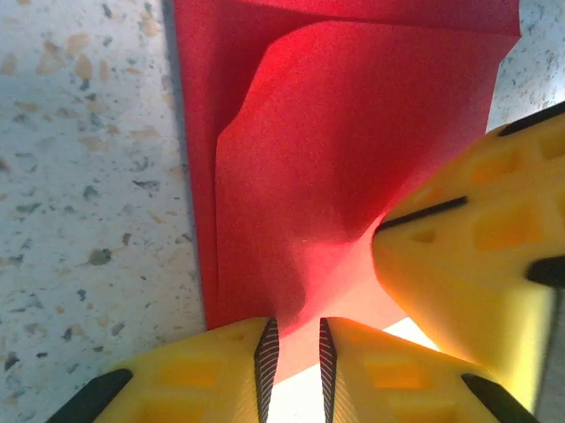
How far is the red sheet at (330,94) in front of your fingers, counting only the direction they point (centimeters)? 1.2 centimeters.
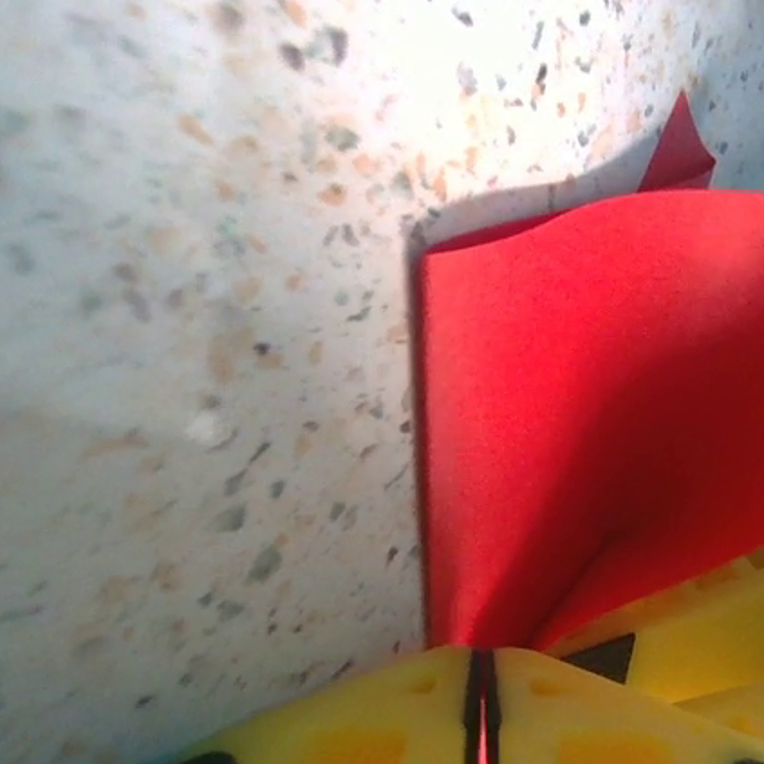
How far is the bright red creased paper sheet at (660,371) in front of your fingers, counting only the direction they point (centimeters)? 2.5 centimeters.
